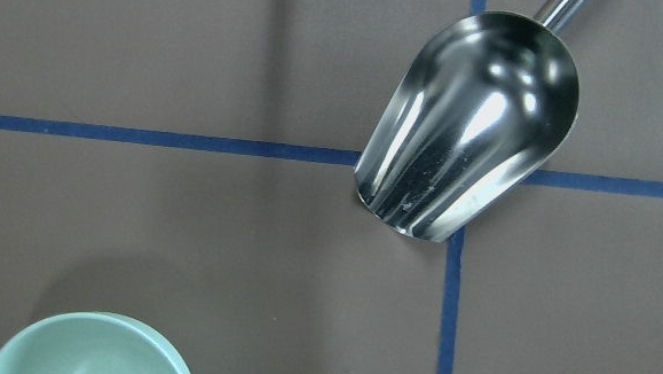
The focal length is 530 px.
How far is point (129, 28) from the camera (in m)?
0.375
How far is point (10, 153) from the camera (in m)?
0.378
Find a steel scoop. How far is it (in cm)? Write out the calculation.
Position in the image: (481, 111)
Edge pixels: (484, 13), (571, 125)
Apparent size = √((571 − 484)² + (125 − 13)²) = 142 px
True size ≈ 8.2 cm
Distance = focal length × true size / apparent size = 530 × 8.2 / 142 = 30.6 cm
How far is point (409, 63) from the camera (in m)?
0.355
